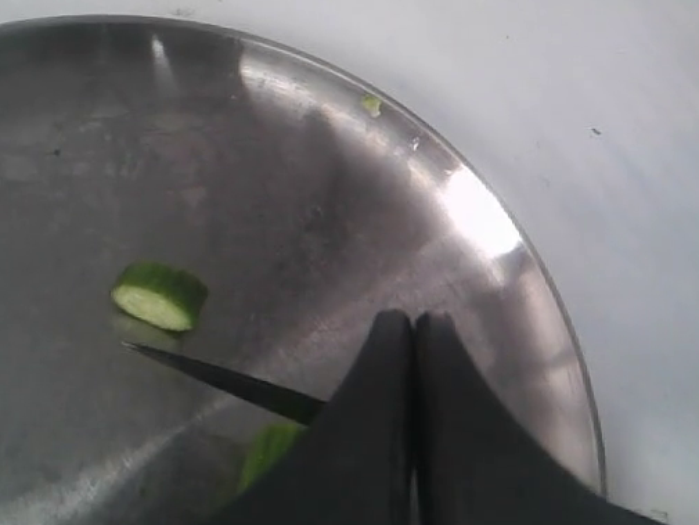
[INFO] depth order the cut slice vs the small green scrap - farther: small green scrap
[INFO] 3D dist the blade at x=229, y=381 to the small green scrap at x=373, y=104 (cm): 11.6
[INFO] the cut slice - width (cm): 2.4
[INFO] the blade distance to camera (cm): 21.0
